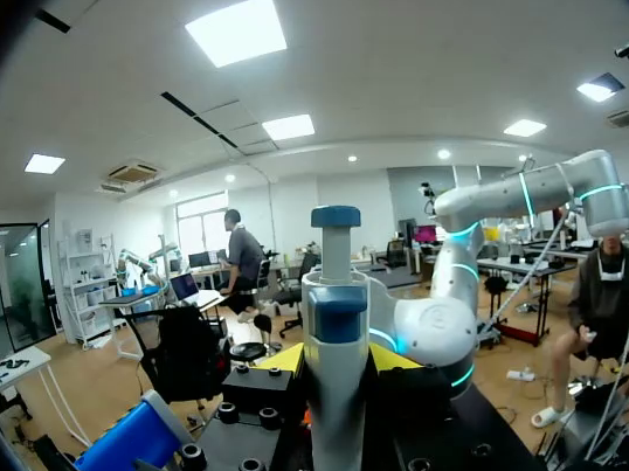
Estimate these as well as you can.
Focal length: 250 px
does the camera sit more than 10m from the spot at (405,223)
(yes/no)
No

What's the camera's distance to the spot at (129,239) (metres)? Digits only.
4.24

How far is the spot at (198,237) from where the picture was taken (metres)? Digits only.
5.61

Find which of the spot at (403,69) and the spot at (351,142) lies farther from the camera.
spot at (351,142)

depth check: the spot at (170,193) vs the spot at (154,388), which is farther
spot at (170,193)

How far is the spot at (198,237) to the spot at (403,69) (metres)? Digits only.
5.47

